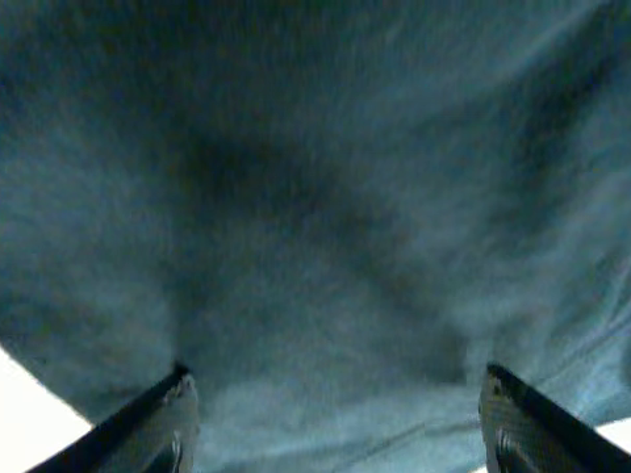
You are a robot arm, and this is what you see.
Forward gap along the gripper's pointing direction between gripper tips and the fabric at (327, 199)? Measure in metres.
Approximately 0.005 meters.

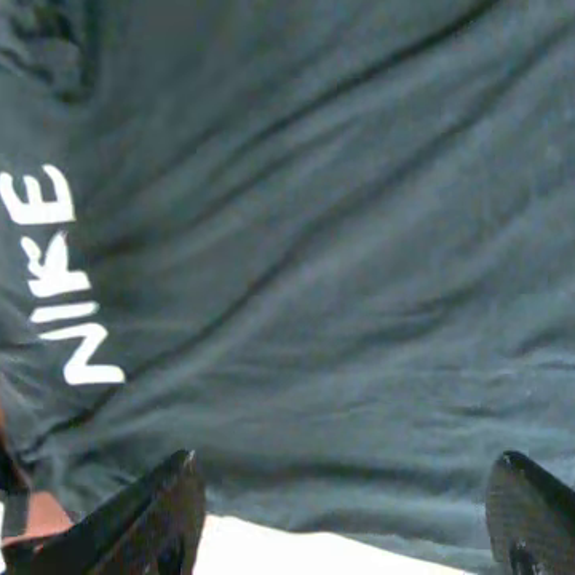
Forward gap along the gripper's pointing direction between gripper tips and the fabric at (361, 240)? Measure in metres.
Approximately 0.246 meters.

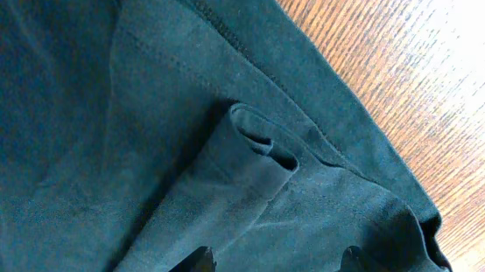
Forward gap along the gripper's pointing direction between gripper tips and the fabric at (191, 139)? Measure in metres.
Approximately 0.061 meters.

